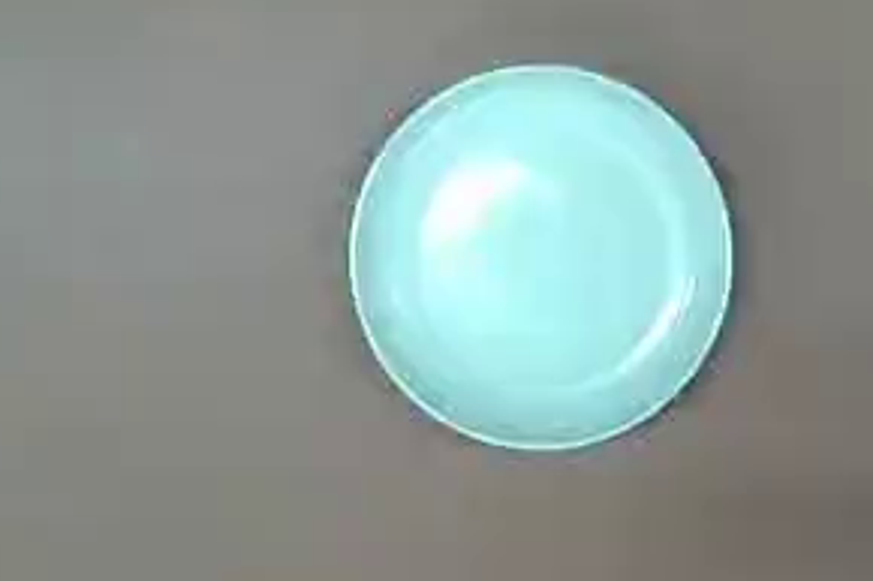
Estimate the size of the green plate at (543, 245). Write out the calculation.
Physical span ≈ 20.0 cm
Opposite edges: (540, 67), (540, 450)
Apparent span = 450 - 67 = 383 px
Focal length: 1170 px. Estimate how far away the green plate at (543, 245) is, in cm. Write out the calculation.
Distance = focal length * physical span / apparent span = 1170 * 20.0 / 383 = 61.1 cm
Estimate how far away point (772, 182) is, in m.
0.626
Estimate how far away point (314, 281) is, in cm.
64.0
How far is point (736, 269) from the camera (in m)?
0.632
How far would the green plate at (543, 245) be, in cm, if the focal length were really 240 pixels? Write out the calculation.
Distance = focal length * physical span / apparent span = 240 * 20.0 / 383 = 12.5 cm
